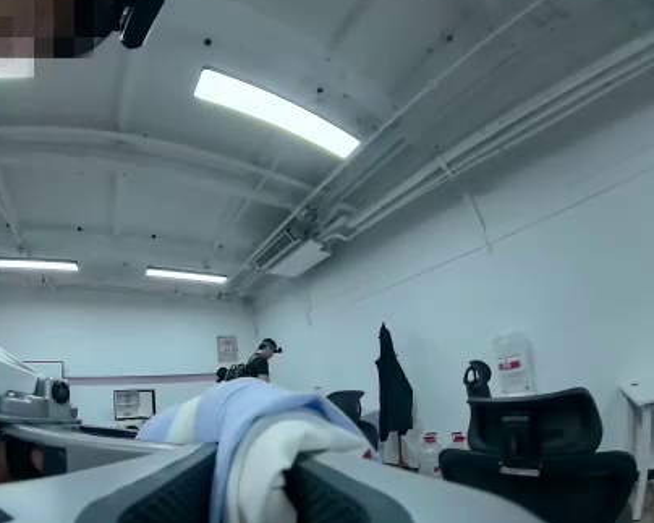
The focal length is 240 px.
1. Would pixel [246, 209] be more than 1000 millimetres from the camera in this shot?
yes
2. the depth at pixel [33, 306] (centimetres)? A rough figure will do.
About 191 centimetres.
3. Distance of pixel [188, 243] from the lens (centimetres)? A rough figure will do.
Roughly 324 centimetres from the viewpoint.
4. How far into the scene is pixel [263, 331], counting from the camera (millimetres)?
Approximately 4521 millimetres.
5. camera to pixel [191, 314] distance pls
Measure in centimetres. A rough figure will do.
379 centimetres, roughly.
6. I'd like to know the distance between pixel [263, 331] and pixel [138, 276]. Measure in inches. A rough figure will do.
I get 100 inches.
